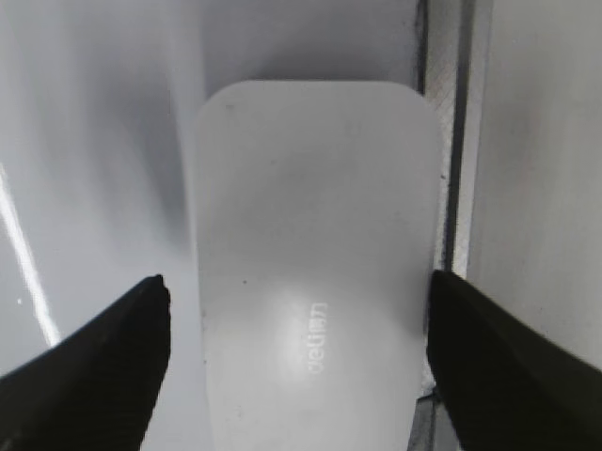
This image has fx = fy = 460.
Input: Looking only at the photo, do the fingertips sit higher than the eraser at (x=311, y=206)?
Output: No.
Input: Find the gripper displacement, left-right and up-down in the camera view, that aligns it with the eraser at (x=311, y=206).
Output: Roughly 4 mm right and 23 mm up.
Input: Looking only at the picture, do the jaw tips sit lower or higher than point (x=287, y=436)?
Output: In the picture, the jaw tips appear higher than point (x=287, y=436).
